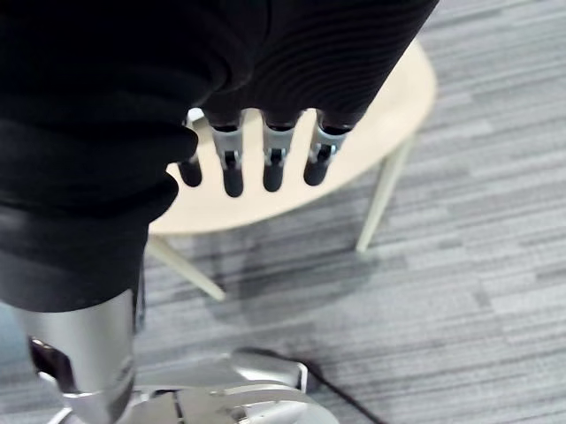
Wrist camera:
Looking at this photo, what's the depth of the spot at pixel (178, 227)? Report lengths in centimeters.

23.8 centimeters.

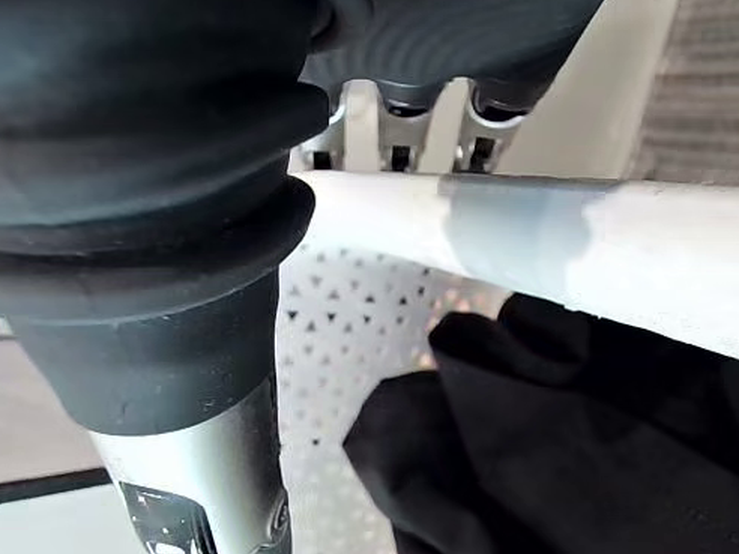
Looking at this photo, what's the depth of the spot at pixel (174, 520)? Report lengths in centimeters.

7.1 centimeters.

